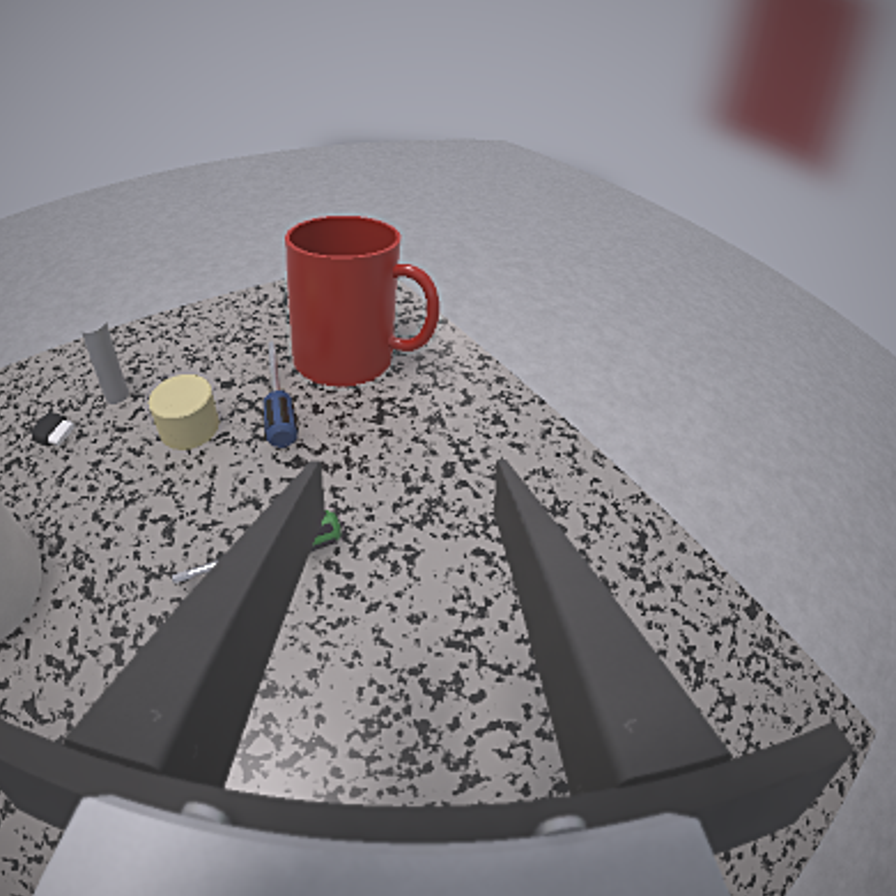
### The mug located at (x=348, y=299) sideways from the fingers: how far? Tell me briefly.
Should be 4.8 centimeters left.

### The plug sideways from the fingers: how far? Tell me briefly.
Should be 27.8 centimeters left.

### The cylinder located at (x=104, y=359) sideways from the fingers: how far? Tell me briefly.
Should be 23.5 centimeters left.

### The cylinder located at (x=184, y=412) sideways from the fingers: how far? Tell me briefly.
Should be 15.3 centimeters left.

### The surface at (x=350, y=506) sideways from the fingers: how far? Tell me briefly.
Should be 4.1 centimeters left.

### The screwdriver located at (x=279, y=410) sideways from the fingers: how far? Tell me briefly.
Should be 9.4 centimeters left.

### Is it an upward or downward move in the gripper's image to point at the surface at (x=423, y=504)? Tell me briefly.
Down from the camera's view.

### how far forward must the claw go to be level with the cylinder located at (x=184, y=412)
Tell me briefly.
About 16.3 centimeters.

